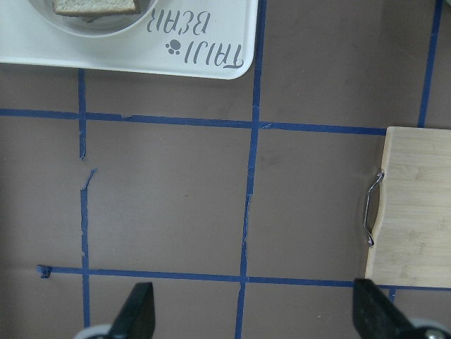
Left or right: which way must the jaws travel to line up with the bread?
left

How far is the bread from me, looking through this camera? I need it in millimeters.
403 millimetres

